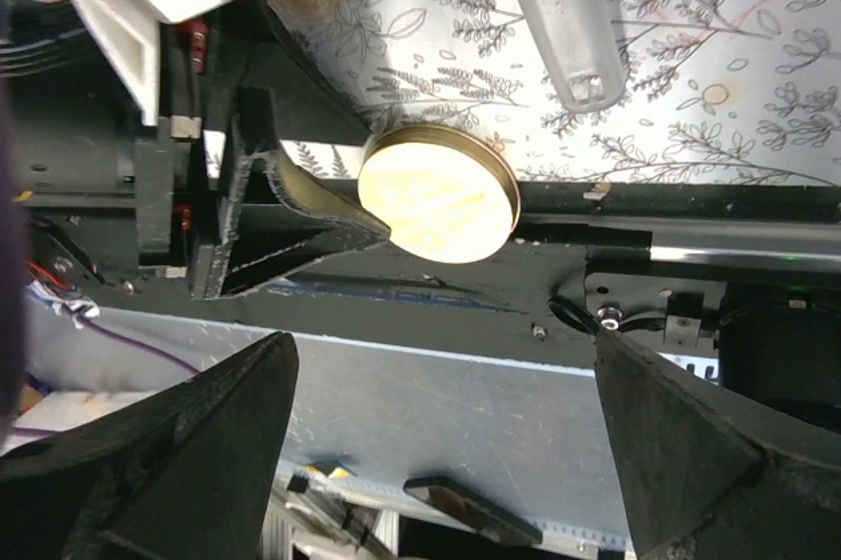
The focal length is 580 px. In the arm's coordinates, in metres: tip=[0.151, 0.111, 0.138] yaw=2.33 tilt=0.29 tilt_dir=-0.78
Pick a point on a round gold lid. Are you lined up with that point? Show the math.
Round gold lid: pixel (439, 190)
Where the gripper would land: (543, 63)
Offset right in the picture ≈ -0.042 m
Offset up in the picture ≈ -0.069 m
Picture right, in the arm's axes = (cos(yaw), sin(yaw)) = (cos(2.33), sin(2.33)) = (-0.688, 0.725)
Picture up, in the arm's axes = (-sin(yaw), cos(yaw)) = (-0.725, -0.688)
Move = offset right · picture right + offset up · picture up = -0.042 · (-0.688, 0.725) + (-0.069) · (-0.725, -0.688) = (0.079, 0.017) m
Goal = tip + move = (0.151, 0.111) + (0.079, 0.017) = (0.230, 0.128) m
Distance to move = √(0.079² + 0.017²) = 0.081 m
Lined up (within 0.02 m)? 0.081 ≥ 0.02, so no
